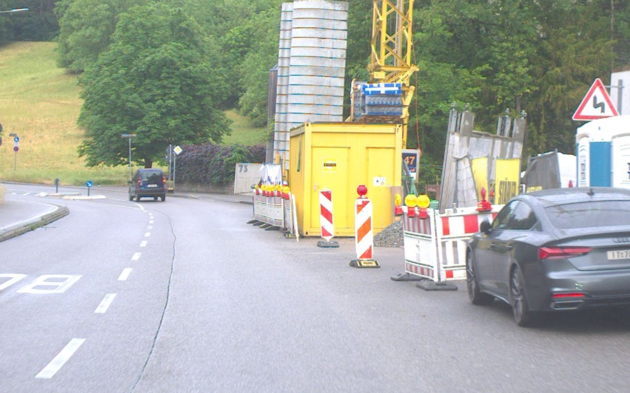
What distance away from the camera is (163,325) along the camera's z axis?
16.8 m

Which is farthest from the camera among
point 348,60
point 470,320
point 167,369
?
point 348,60

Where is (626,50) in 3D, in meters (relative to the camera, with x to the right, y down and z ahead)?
(10.57, -4.94, 55.97)

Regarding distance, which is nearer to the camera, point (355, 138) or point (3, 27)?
point (355, 138)

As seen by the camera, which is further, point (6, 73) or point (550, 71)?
point (6, 73)

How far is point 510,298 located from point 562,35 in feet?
129

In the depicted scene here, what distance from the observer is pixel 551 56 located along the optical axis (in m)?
55.8

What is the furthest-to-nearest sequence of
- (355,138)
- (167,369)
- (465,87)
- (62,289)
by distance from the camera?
(465,87) → (355,138) → (62,289) → (167,369)

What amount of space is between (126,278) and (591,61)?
35168 millimetres

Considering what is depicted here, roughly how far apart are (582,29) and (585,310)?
40752mm

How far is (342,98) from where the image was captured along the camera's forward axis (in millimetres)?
48561

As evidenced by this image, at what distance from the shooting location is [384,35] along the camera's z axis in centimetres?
5800

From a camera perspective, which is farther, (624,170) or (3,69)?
(3,69)

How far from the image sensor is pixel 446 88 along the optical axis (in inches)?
2138

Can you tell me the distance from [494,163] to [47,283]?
56.2 feet

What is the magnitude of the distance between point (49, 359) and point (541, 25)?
42.3m

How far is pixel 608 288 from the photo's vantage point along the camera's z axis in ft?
53.1

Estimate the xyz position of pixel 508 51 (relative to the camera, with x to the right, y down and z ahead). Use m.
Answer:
(6.49, -4.83, 55.20)

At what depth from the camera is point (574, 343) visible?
15.9 m

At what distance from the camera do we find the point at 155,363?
13.4 m

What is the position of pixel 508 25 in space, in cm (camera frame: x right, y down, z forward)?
(649, -574, 5536)

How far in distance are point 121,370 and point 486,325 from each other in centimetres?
540

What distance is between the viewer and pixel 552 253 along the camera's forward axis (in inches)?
642
